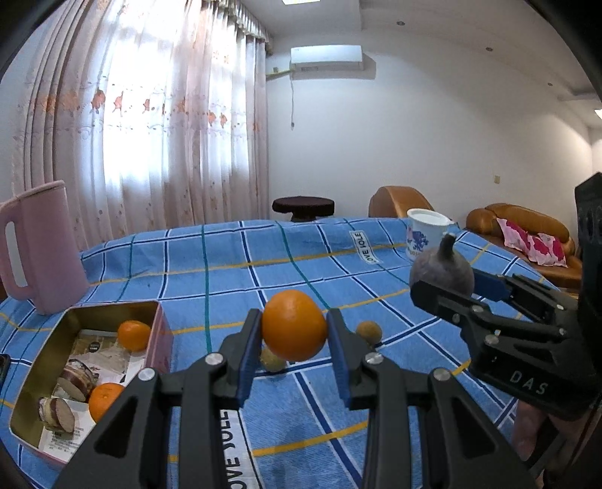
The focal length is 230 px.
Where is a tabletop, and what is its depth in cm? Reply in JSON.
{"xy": [233, 278], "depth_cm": 36.7}
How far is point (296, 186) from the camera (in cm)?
253.7
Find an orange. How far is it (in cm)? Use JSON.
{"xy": [295, 325], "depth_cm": 10.5}
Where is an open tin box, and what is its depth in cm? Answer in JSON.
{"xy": [158, 330], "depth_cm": 18.7}
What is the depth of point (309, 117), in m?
2.228
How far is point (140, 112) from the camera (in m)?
0.840
